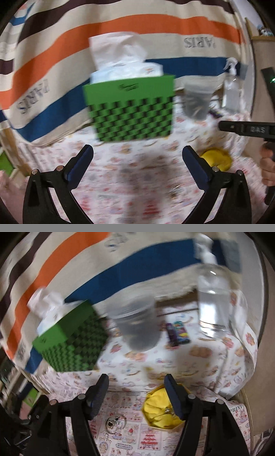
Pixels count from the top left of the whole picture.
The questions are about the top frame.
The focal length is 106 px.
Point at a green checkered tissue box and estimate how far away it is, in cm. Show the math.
Location: (130, 108)
Edges: (89, 113), (173, 104)
Apparent size = √((173 − 89)² + (113 − 104)²) = 84 px
Actual size ≈ 16.9 cm
Distance = focal length × actual size ÷ apparent size = 106 × 16.9 ÷ 84 = 21.3 cm
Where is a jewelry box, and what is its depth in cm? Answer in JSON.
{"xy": [216, 159], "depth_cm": 25.5}
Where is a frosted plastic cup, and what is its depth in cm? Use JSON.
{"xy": [196, 103], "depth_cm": 25.5}
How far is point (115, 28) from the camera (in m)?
0.206
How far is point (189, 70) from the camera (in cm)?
29.4
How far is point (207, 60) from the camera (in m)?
0.246
